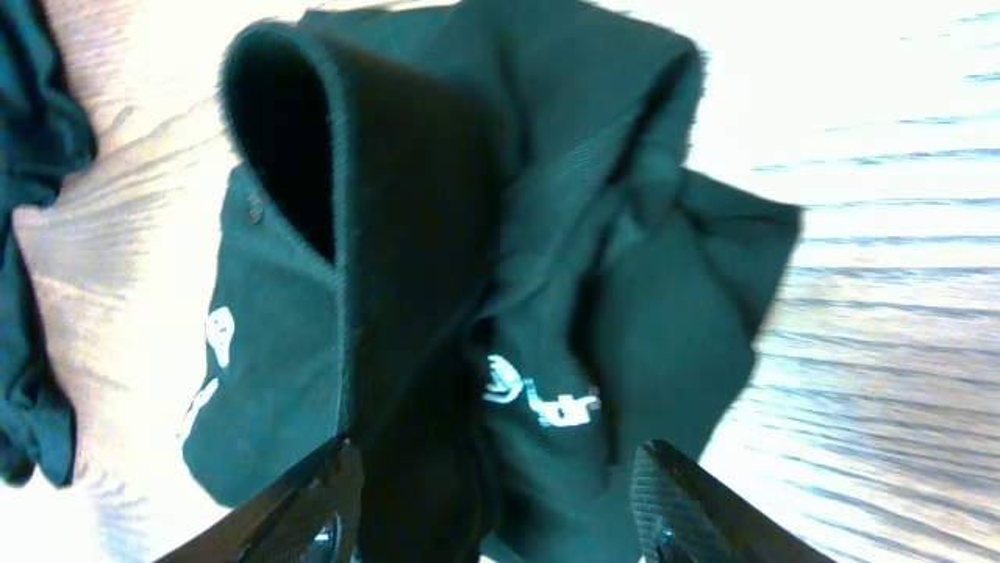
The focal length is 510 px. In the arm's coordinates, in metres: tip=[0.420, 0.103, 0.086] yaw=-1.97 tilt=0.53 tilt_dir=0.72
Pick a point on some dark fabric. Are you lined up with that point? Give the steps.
Dark fabric: at (47, 135)
Where the gripper would land: (567, 390)
Error right in the picture ≈ -0.391 m
Error up in the picture ≈ 0.078 m
Picture right, in the arm's axes = (cos(yaw), sin(yaw)) = (cos(-1.97), sin(-1.97)) = (-0.389, -0.921)
Picture up, in the arm's axes = (-sin(yaw), cos(yaw)) = (0.921, -0.389)
Move = error right × picture right + error up × picture up = -0.391 × (-0.389, -0.921) + 0.078 × (0.921, -0.389) = (0.224, 0.330) m
Target = tip + move = (0.420, 0.103) + (0.224, 0.330) = (0.644, 0.433) m
Length of the move = √(0.224² + 0.330²) = 0.399 m
Lined up (within 0.02 m)? 0.399 ≥ 0.02, so no
